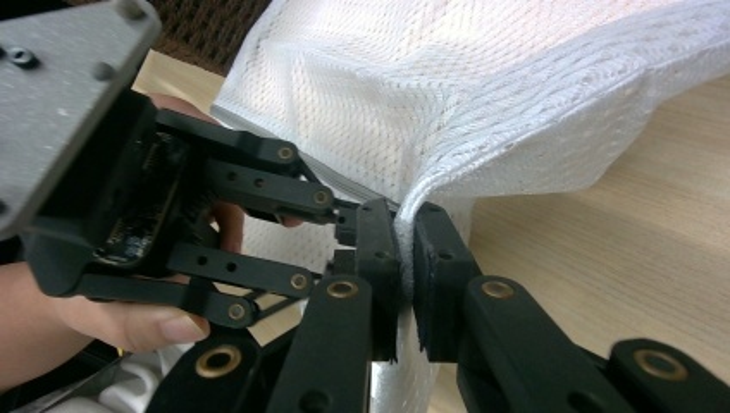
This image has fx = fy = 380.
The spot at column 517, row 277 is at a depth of 6.6 inches.
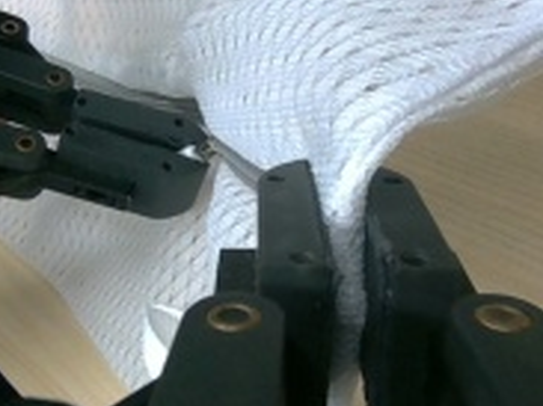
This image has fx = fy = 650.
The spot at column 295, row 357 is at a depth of 3.1 inches.
